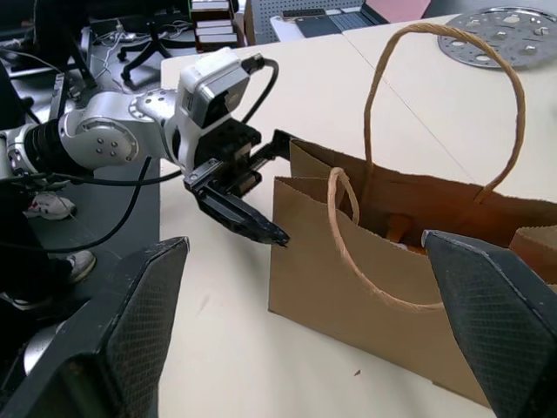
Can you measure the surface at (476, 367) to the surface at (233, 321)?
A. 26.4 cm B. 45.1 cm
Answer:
A. 26.4 cm
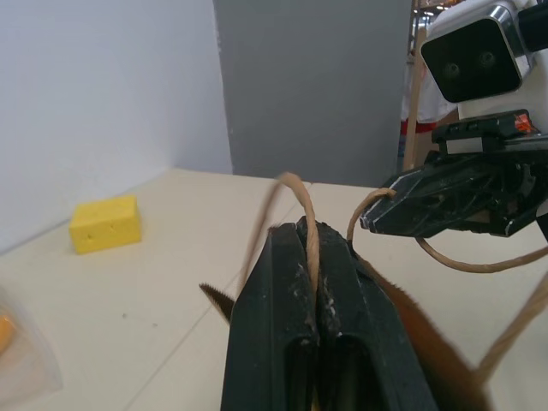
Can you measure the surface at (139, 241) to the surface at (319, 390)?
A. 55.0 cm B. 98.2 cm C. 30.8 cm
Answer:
A. 55.0 cm
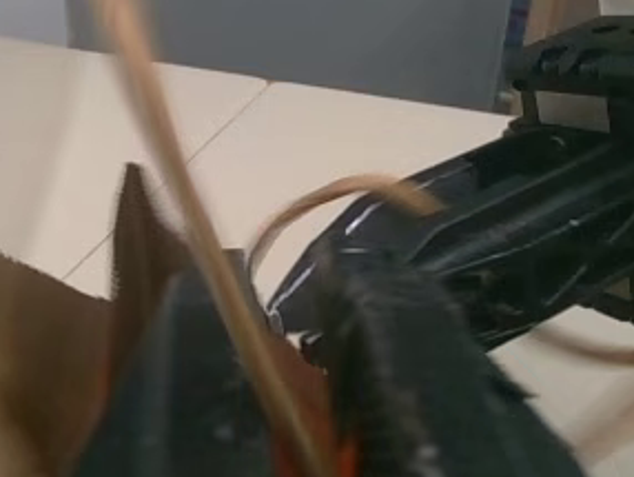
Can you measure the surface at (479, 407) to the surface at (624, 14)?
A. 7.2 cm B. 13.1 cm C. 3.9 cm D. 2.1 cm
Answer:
B. 13.1 cm
